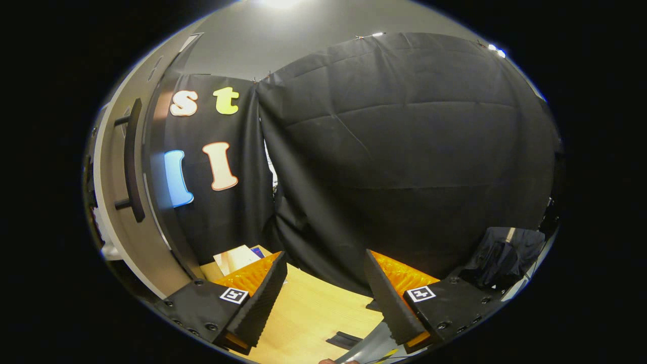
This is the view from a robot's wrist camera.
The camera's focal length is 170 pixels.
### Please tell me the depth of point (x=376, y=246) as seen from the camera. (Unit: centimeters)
about 65.2 cm

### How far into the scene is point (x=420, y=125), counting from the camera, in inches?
about 18.4 in

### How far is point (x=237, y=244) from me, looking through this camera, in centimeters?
about 82.3 cm

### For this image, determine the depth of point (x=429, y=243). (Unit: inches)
about 20.0 in

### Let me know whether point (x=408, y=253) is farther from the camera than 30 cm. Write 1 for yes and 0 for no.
1

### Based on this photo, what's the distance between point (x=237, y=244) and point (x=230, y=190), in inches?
about 15.0 in

